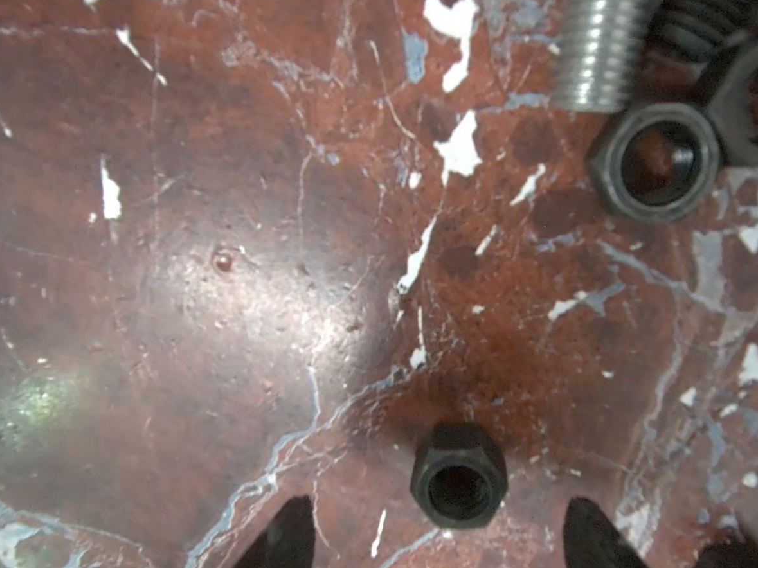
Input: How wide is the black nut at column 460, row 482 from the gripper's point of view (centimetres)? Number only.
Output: 2.2
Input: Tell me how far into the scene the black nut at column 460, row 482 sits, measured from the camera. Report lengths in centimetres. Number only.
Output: 10.9
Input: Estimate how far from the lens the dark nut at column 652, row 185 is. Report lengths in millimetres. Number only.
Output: 92
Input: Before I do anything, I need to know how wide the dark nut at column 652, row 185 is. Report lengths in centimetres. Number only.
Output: 2.3
